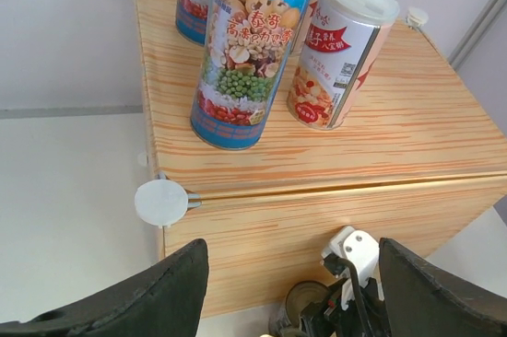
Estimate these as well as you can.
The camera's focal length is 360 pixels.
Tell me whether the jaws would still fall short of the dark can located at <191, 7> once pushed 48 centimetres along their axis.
No
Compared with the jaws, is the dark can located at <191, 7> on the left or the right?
Easy: left.
